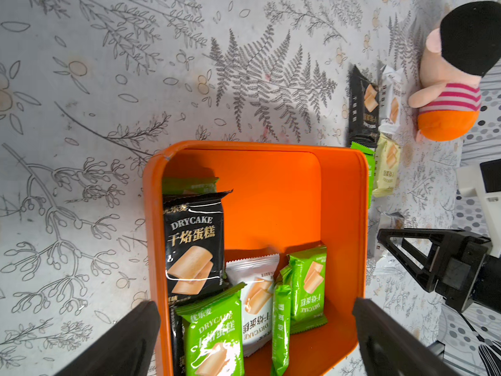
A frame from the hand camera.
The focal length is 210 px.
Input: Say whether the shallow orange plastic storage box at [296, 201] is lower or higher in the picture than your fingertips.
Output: higher
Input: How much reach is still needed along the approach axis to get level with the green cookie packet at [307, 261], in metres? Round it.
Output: 0.11
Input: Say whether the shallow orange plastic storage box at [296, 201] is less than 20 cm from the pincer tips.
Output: yes
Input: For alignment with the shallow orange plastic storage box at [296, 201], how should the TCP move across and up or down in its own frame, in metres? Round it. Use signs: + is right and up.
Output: (0.05, -0.03)
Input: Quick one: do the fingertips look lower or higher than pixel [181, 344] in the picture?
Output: higher
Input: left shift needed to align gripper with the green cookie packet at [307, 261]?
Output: no
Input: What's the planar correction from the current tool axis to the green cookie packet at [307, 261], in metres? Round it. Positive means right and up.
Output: (0.06, -0.08)
